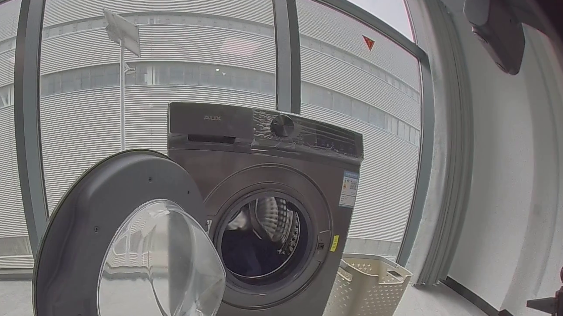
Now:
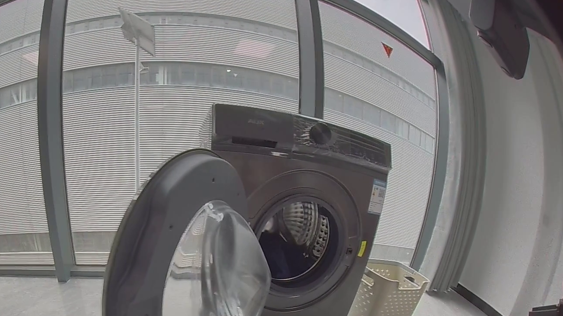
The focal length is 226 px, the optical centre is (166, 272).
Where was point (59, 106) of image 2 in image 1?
[36, 110]
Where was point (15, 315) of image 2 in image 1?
out of view
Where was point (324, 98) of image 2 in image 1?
[303, 93]
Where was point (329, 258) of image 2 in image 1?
[300, 254]
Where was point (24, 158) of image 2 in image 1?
[4, 163]
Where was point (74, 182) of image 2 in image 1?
[59, 184]
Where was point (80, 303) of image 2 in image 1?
hidden
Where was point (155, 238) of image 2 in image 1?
[80, 240]
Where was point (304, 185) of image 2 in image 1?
[269, 180]
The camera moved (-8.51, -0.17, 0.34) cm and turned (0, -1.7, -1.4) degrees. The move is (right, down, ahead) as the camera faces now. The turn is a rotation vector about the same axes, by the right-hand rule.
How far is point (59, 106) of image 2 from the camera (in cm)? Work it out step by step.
Match in image 1: (36, 110)
Lens distortion: too large to triangulate
Depth ≈ 103.3 cm
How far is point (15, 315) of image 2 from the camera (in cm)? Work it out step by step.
Match in image 1: out of view, so can't triangulate
Depth ≈ 103.6 cm
